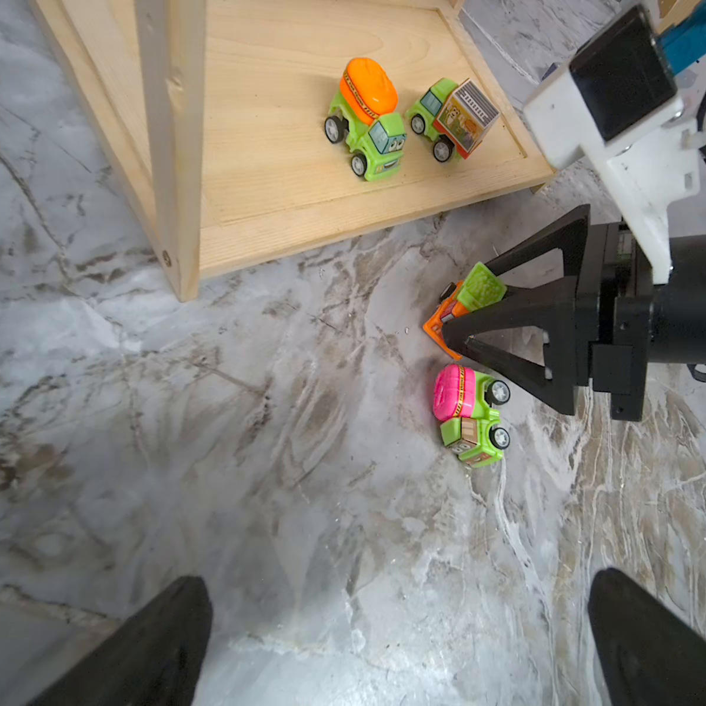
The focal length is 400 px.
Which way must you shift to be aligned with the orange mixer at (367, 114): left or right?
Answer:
Left.
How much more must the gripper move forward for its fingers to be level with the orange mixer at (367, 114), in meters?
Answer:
0.186 m.
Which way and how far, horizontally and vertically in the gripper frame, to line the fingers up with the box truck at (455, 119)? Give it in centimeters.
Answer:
Right: 3.6 cm and up: 10.6 cm.
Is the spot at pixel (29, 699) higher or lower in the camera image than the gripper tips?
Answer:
Lower.
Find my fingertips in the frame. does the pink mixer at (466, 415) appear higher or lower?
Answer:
Higher.
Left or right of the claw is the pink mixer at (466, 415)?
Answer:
Right.
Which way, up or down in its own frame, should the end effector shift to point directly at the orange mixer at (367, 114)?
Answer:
Up.
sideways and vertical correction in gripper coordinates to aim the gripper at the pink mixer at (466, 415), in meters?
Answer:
Right: 0.037 m and down: 0.030 m.
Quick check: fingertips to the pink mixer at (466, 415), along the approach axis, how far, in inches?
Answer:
4.6 in.
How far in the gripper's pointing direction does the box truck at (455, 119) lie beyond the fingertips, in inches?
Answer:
8.9 in.
